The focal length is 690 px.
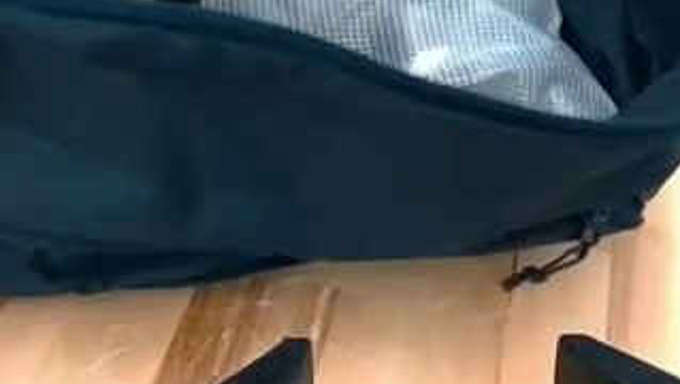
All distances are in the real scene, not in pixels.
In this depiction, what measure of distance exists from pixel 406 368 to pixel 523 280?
0.232 ft

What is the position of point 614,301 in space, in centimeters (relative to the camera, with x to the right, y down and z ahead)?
(12.6, 5.0, 30.6)

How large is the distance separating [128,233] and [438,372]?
0.440 feet

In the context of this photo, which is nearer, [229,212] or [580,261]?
[229,212]

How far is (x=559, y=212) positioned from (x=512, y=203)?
0.03 metres

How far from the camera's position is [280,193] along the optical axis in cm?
23.5

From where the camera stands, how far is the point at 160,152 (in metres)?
0.22

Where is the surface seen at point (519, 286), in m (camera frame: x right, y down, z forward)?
(0.081, 0.043, 0.307)

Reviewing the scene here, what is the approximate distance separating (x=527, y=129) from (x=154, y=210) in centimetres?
12.3

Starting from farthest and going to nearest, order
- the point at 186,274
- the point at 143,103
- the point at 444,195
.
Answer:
the point at 186,274
the point at 444,195
the point at 143,103

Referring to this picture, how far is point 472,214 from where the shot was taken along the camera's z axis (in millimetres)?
248

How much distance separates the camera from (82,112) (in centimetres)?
20.7

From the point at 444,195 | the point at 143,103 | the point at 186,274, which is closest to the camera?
the point at 143,103

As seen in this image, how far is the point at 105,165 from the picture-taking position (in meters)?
0.22

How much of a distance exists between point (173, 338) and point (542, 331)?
0.16 meters

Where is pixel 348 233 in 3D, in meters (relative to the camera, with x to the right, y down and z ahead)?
(0.003, 0.016, 0.255)

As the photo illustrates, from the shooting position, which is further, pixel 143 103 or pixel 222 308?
pixel 222 308

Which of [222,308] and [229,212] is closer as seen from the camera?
[229,212]

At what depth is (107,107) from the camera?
0.673ft

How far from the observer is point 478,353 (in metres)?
0.29

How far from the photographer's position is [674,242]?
329 mm

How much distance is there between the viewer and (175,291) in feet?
0.96

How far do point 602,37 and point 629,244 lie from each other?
3.94 inches
